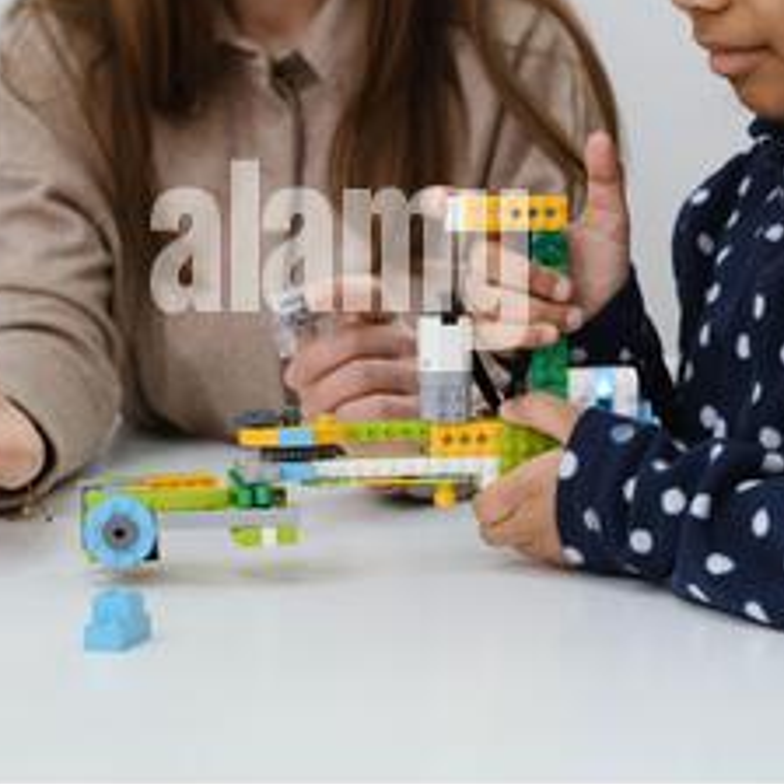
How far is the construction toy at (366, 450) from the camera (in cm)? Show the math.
Opposite edges: (80, 547), (571, 342)
True size ≈ 21.4 cm
Size in pixels = √((571 − 80)² + (547 − 342)²) = 532 px
Focal length ≈ 1980 px
Distance from the camera = focal length × true size / size in pixels = 1980 × 21.4 / 532 = 79.6 cm
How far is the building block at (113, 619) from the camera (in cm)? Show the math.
Opposite edges: (84, 624), (152, 624)
True size ≈ 2.4 cm
Size in pixels = 152 − 84 = 68 px
Distance from the camera = focal length × true size / size in pixels = 1980 × 2.4 / 68 = 69.9 cm
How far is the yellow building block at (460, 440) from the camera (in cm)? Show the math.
Opposite edges: (428, 438), (500, 438)
True size ≈ 2.9 cm
Size in pixels = 500 − 428 = 72 px
Distance from the camera = focal length × true size / size in pixels = 1980 × 2.9 / 72 = 79.8 cm
